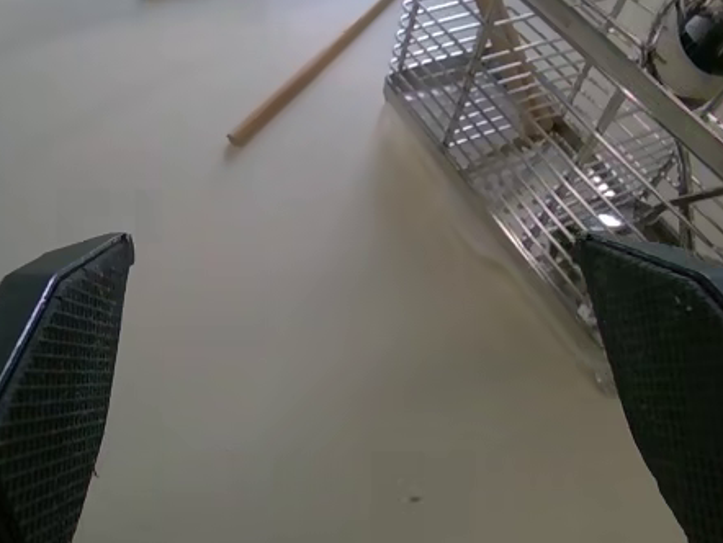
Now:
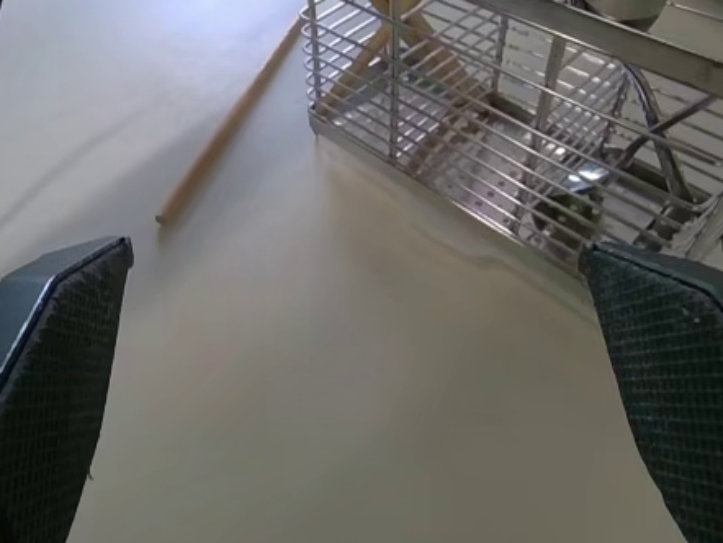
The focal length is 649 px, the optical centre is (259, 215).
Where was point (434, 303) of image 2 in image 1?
[433, 285]
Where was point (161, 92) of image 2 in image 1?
[259, 16]
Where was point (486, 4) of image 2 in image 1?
[571, 39]
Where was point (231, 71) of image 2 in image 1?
[330, 17]
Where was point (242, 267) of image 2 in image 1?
[279, 198]
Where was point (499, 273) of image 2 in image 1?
[500, 280]
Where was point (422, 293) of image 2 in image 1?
[426, 273]
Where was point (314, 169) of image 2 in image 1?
[373, 133]
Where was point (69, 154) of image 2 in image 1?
[160, 47]
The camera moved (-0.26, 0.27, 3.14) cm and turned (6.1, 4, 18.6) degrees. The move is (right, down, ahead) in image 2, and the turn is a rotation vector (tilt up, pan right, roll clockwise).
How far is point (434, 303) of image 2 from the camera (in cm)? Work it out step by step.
Same point in image 1: (433, 285)
Lens distortion: small
Corrected for the turn = (433, 285) rotated by (-6.1, -4, -18.6) degrees = (412, 301)
Parallax in x = 412 - 434 = -22 px
Pixels from centre = 412 - 259 = 153 px
Depth = (focal length · move right - pixels from centre · move ahead) / parallax = (649 · (-0.26) - 153 · 3.14) / (-22) = (-168.74 - 480.42) / (-22) = -649.16 / (-22) = 29.5 cm
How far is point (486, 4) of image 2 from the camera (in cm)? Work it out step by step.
Same point in image 1: (571, 39)
Lens distortion: small
Corrected for the turn = (571, 39) rotated by (-6.1, -4, -18.6) degrees = (453, 36)
Parallax in x = 453 - 486 = -33 px
Pixels from centre = 453 - 259 = 194 px
Depth = (focal length · move right - pixels from centre · move ahead) / parallax = (649 · (-0.26) - 194 · 3.14) / (-33) = (-168.74 - 609.16) / (-33) = -777.9 / (-33) = 23.6 cm
